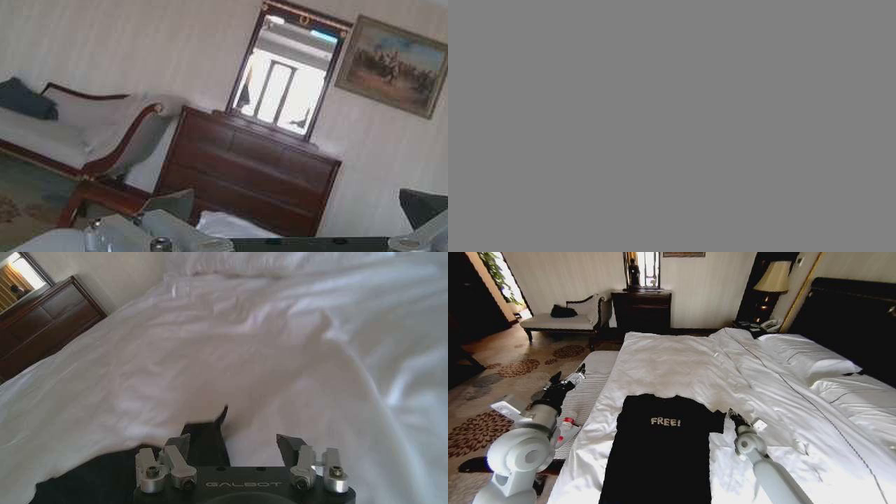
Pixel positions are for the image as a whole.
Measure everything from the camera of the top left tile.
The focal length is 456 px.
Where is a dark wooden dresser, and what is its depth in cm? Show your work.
Position in the image: (249, 171)
Opposite edges: (167, 149), (324, 207)
Span in pixels = √((324 − 167)² + (207 − 149)²) = 167 px
Actual span ≈ 112.7 cm
Distance from the camera = focal length × actual span ÷ span in pixels = 456 × 112.7 ÷ 167 = 307.7 cm
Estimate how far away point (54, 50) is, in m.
3.58
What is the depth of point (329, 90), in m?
3.52
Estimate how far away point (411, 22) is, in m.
3.53
